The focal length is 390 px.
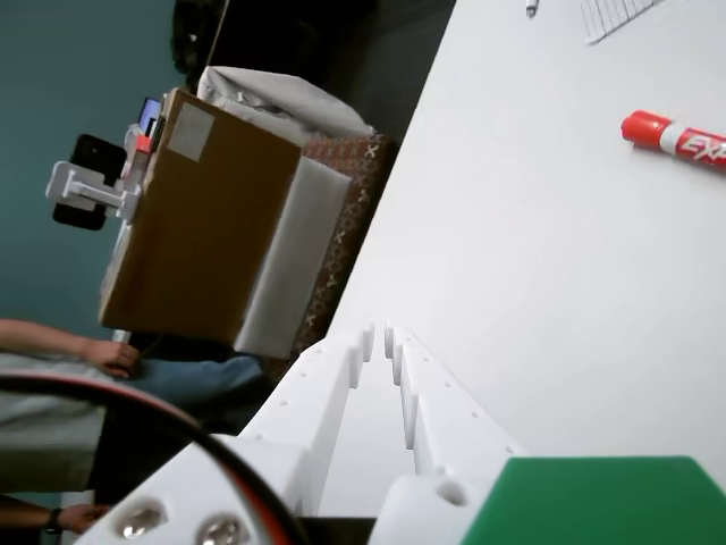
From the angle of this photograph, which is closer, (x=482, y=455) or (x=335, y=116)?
(x=482, y=455)

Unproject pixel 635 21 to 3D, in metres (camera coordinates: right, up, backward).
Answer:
(0.185, 0.173, -0.261)

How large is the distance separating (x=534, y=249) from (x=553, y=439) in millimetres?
130

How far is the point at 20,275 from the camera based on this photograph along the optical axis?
7.406 ft

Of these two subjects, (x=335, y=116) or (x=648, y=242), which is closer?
(x=648, y=242)

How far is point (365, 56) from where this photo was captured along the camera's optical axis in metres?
2.336

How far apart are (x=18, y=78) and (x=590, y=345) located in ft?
9.980

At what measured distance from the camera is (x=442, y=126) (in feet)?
1.343

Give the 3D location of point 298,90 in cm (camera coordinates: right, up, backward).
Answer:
(-22.5, 67.7, -143.2)

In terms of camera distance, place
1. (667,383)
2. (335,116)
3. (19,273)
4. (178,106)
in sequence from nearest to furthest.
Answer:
(667,383) < (178,106) < (335,116) < (19,273)

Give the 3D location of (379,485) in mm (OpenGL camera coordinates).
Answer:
(17, -188, -356)

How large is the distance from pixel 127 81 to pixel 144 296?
7.639 feet

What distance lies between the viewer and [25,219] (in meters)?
2.246

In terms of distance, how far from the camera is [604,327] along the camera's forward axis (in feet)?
0.787

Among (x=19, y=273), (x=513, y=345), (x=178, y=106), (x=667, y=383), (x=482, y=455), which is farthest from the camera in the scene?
(x=19, y=273)

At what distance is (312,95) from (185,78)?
160.0 centimetres

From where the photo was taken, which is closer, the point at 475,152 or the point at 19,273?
the point at 475,152

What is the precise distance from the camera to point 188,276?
2.583 feet

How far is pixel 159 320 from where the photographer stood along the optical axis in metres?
0.790

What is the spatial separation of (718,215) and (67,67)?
3052 mm

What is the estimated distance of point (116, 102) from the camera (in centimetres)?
242.5

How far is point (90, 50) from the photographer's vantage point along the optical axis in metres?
2.316

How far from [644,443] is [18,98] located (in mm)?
3059
